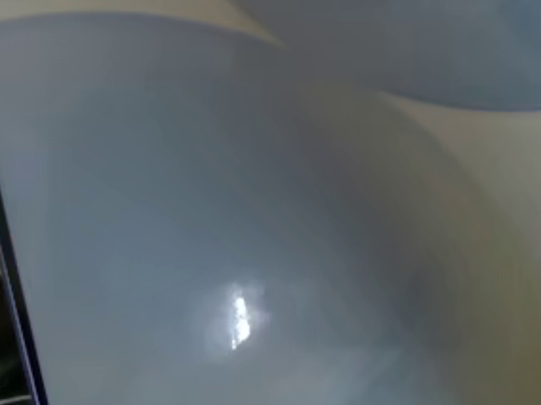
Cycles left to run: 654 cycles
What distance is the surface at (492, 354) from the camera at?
It's about 72 mm away.
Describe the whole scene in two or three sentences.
Smooth, rounded blue-grey shapes fill most of the blurry view, with a bright glint of light on the largest one. Pale beige areas show at the top and right. A dark, straight-edged strip sits at the lower left edge.
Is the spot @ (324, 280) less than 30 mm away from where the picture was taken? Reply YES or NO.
NO
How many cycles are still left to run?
There are 654 cycles left to run.
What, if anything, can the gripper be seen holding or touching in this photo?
The gripper can't be clearly seen holding or touching anything.
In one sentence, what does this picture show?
It shows a blurry close-up of glossy, rounded blue-grey surfaces against a beige background.
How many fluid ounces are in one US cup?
8 fluid ounces
